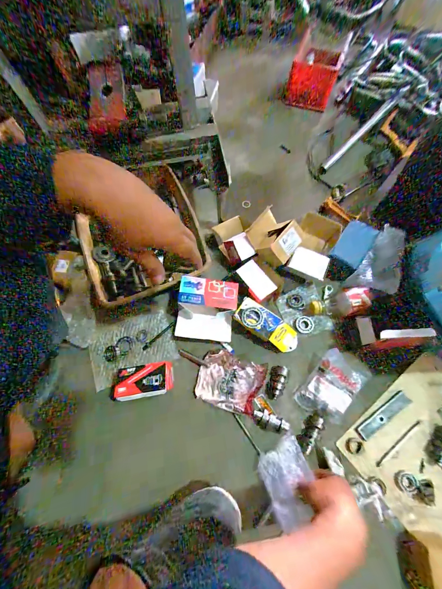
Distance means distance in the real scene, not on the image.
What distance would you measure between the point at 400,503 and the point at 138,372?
21.04 inches

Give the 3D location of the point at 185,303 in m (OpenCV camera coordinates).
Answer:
(-0.077, 0.019, 0.526)

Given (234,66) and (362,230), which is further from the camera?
(362,230)

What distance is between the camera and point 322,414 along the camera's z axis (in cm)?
48.7

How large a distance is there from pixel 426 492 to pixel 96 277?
31.08 inches

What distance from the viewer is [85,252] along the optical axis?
56.8 cm

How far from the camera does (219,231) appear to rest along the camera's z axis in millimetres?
652

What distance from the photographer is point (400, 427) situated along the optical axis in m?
0.49

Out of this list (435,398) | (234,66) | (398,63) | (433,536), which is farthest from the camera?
(398,63)

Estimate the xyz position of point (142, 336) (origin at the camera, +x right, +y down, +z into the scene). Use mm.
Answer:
(-184, 98, 579)

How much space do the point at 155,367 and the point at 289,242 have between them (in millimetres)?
383

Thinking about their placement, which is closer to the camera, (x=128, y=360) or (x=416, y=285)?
(x=416, y=285)

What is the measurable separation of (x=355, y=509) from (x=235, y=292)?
1.265 feet

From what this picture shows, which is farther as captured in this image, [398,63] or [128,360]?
[398,63]

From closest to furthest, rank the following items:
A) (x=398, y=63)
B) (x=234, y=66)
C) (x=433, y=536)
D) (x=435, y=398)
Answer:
(x=234, y=66), (x=433, y=536), (x=435, y=398), (x=398, y=63)

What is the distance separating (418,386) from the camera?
52.2 cm

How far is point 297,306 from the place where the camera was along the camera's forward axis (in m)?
0.59

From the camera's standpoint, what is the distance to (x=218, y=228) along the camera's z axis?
25.45 inches

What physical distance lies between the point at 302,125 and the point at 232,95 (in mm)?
379

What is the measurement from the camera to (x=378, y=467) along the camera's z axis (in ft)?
1.53

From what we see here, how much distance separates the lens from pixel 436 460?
466 millimetres

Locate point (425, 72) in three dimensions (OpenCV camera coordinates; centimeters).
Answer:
(62.3, -67.9, 75.2)

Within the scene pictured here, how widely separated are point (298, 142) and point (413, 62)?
40.3 cm
